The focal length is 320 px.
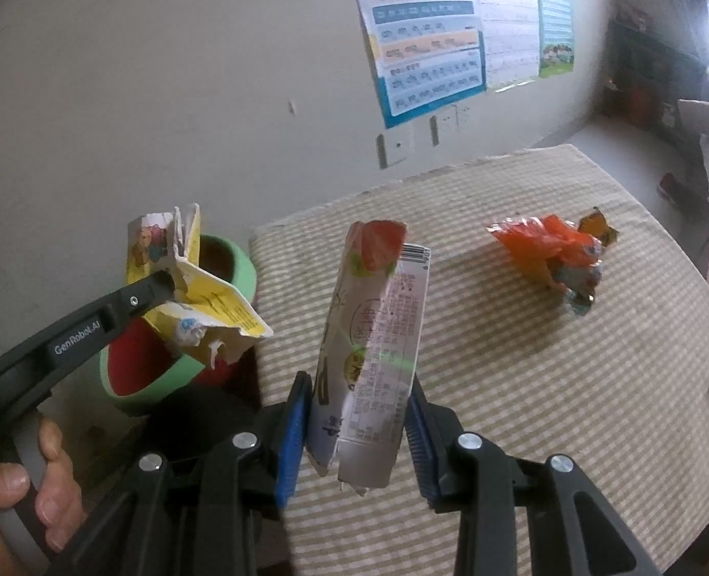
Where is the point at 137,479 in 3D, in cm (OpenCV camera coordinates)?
(-5.4, 4.6, 5.4)

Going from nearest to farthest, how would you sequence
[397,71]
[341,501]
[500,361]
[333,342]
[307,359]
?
[333,342] → [341,501] → [500,361] → [307,359] → [397,71]

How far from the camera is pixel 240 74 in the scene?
40.7 centimetres

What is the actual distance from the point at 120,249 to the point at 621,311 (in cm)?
71.6

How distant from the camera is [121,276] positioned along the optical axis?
470 millimetres

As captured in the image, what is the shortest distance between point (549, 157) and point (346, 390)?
48.8 centimetres

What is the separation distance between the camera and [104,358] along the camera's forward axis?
0.309 meters

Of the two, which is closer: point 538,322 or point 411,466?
point 411,466

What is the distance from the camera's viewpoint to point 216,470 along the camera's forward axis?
0.203 ft

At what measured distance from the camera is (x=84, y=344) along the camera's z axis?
8.3cm

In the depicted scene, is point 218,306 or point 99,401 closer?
point 218,306

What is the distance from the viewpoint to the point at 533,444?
0.188 meters

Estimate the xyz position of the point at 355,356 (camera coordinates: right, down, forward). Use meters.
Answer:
(0.000, 0.022, 0.100)

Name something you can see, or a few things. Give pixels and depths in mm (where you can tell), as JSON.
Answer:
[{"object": "orange crumpled wrapper", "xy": [551, 251], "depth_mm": 238}, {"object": "checked tablecloth", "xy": [559, 395], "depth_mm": 205}, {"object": "bin", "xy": [230, 276]}]

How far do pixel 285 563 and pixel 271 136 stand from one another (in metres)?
0.599

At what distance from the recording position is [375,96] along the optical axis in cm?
57.9

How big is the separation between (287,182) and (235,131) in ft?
0.506

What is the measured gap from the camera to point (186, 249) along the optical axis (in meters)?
0.172
